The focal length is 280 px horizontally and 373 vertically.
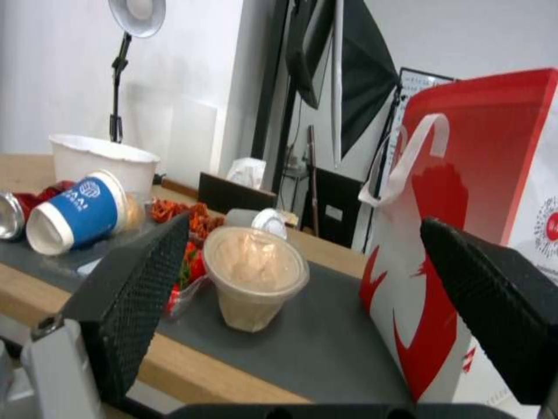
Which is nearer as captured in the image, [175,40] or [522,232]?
[522,232]

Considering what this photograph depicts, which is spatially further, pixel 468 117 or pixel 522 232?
pixel 468 117

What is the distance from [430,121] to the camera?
1.049ft

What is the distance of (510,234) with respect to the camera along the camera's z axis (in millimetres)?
246

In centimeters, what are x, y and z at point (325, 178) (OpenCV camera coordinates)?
(48.1, -25.0, 286.9)

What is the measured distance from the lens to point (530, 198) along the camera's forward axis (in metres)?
0.240

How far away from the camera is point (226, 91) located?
0.913 meters

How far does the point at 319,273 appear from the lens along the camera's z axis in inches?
24.52

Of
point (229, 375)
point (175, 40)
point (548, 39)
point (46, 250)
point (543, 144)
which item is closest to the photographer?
point (543, 144)

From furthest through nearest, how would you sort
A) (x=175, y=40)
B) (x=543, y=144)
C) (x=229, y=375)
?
(x=175, y=40)
(x=229, y=375)
(x=543, y=144)

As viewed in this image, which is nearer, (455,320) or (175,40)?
(455,320)

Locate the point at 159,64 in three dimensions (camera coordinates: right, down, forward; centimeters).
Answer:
(-40.2, -37.3, 94.7)

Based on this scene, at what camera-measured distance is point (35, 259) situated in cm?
38.5

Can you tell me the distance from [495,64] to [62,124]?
297.4 centimetres

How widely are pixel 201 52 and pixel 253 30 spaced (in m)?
0.200

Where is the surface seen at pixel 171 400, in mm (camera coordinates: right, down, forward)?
(-105, 140, 277)

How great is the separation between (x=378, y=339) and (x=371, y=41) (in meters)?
1.213

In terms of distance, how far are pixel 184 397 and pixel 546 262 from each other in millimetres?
346

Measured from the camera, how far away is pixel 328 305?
496mm

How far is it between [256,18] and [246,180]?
0.462 meters

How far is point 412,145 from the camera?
323mm

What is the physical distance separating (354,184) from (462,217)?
101.37 inches

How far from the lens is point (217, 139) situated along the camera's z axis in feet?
3.047
